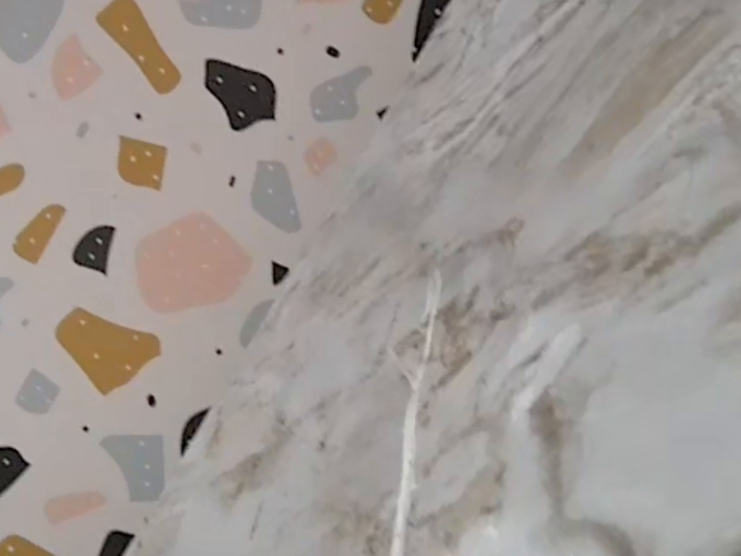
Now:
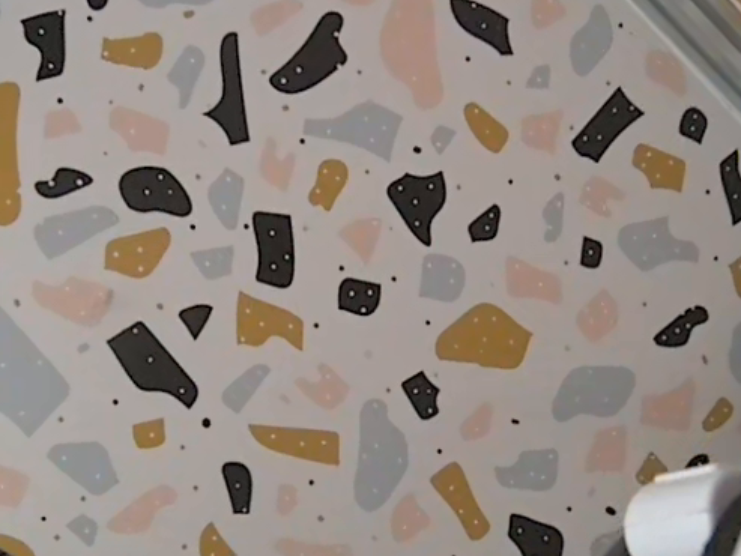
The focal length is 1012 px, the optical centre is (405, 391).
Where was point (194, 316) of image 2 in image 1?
out of view
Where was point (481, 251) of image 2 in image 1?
out of view
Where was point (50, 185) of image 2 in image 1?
out of view
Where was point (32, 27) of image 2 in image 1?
out of view
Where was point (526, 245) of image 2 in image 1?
out of view
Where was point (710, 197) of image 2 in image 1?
out of view
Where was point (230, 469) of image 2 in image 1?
out of view
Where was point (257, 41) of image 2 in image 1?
out of view
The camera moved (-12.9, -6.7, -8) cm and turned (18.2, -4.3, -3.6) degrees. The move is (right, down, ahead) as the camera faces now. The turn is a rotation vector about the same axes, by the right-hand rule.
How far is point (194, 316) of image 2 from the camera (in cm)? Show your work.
Same point in image 1: out of view, so can't triangulate
Estimated depth ~ 61.3 cm
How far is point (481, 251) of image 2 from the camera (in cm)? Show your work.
Same point in image 1: out of view, so can't triangulate
Estimated depth ~ 65.6 cm
